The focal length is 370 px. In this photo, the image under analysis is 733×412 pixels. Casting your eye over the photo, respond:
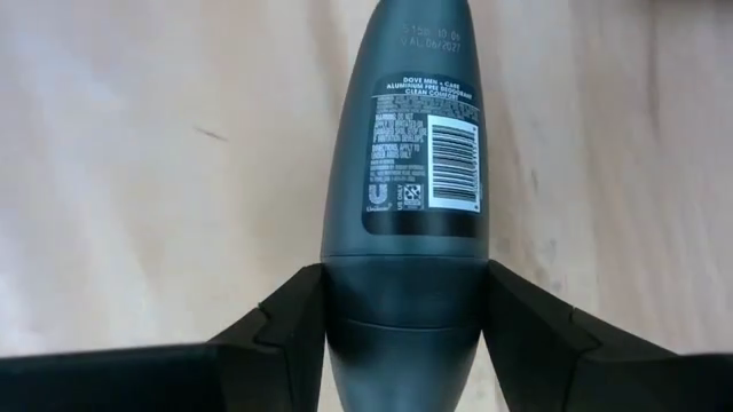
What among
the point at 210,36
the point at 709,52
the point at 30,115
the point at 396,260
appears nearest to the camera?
the point at 396,260

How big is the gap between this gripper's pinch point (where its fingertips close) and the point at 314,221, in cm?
6.4

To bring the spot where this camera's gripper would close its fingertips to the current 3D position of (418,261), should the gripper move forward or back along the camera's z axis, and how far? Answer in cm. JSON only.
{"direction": "back", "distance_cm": 2.5}

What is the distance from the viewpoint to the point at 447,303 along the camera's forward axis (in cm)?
8.6

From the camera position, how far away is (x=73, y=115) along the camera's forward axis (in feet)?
0.558

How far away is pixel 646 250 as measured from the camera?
142mm

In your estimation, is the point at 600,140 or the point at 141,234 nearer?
the point at 600,140

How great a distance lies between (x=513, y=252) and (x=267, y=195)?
10.7 cm

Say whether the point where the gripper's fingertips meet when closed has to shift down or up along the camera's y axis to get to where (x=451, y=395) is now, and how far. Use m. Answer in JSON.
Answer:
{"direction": "down", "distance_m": 0.027}

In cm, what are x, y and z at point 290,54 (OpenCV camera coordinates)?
(-3.2, -6.3, 14.9)

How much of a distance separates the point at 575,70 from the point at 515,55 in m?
0.022

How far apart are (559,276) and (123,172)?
7.81 inches

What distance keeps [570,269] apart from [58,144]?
237 mm

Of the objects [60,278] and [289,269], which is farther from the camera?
[60,278]

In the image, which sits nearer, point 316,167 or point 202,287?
point 316,167

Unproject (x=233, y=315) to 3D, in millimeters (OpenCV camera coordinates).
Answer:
(-65, 51, 177)

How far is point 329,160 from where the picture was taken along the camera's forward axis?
0.155 m

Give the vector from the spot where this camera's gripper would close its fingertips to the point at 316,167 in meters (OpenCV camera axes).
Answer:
(-0.032, -0.037, 0.047)

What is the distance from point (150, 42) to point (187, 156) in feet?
0.164

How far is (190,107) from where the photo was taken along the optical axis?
0.160m

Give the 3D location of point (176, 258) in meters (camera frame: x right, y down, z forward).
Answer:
(-0.092, 0.023, 0.176)

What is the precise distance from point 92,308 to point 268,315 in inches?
6.84

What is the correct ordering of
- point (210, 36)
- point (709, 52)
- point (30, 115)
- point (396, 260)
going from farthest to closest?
point (30, 115) > point (210, 36) > point (709, 52) > point (396, 260)

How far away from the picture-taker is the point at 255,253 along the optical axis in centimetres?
16.9

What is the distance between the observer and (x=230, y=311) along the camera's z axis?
177mm

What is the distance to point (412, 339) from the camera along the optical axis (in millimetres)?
85

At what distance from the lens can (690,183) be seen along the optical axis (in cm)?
13.6
